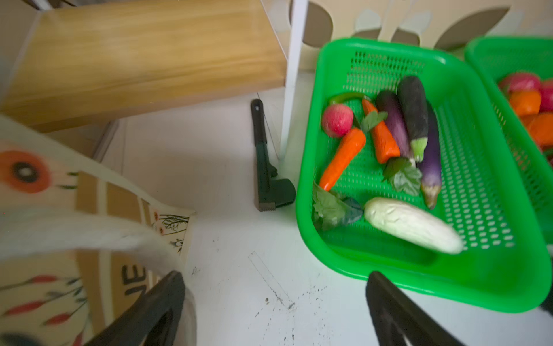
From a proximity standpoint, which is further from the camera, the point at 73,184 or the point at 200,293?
the point at 200,293

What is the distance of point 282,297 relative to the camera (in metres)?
0.261

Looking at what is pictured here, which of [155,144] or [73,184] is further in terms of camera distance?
[155,144]

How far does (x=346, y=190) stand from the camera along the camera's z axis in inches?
12.78

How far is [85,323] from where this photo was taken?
0.440ft

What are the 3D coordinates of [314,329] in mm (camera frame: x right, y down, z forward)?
(50, 187, 247)

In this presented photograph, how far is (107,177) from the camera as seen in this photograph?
0.186 m

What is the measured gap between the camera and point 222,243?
0.290 m

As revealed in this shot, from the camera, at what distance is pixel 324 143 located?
1.155ft

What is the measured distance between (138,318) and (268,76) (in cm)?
20.9

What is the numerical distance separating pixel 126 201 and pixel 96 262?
63 mm

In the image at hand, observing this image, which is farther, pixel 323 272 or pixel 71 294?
pixel 323 272

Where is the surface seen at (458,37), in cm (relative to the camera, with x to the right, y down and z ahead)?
(39.5, -27.4, 41.7)

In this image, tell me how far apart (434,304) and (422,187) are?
15.6 cm

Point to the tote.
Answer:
[59,209]

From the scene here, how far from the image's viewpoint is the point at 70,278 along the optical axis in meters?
0.134

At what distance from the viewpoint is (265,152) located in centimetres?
34.0

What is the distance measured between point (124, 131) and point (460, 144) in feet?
1.938
